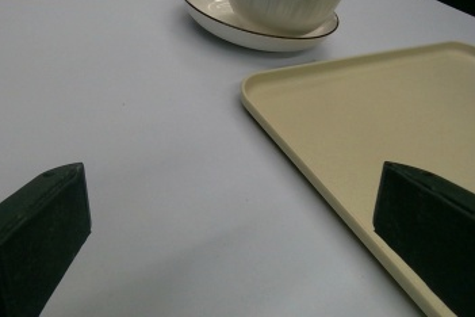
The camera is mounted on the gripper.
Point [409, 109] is 0 in above the table.
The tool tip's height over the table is 2 in.
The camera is 5 in above the table.
